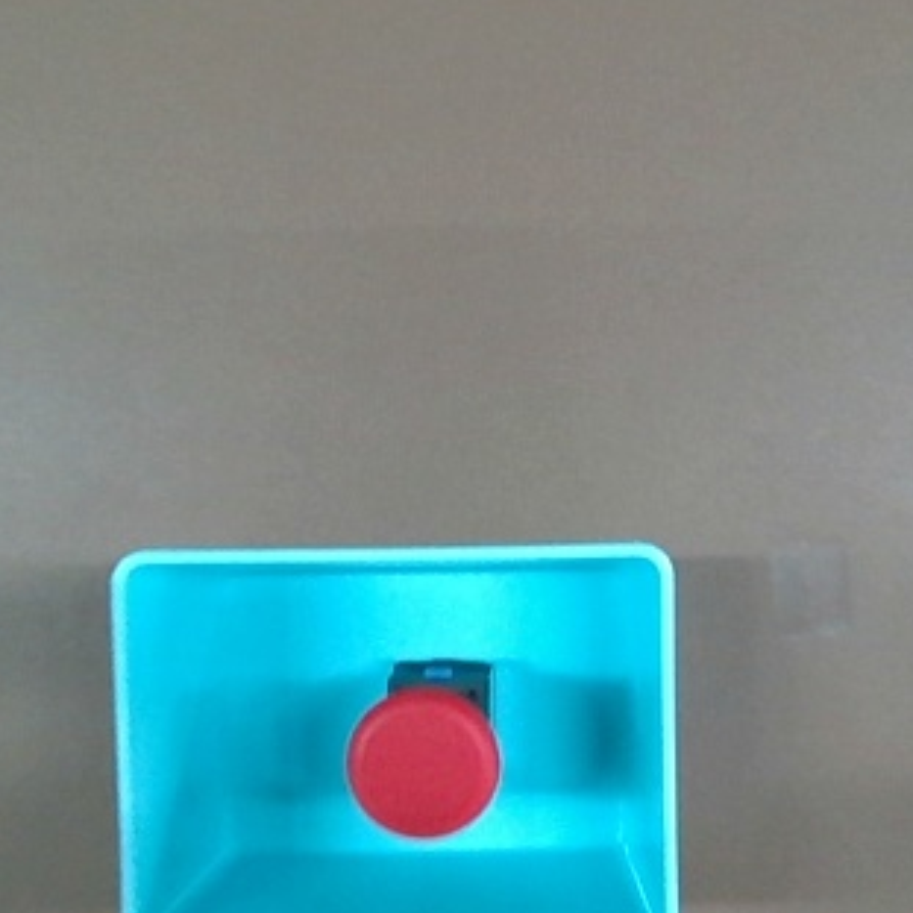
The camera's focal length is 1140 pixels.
the red cap breadth ... 3.8 centimeters
spatial distance the bin at (661, 714) to the red cap at (427, 764) ... 6.1 centimeters
depth at the bin ... 29.3 centimeters
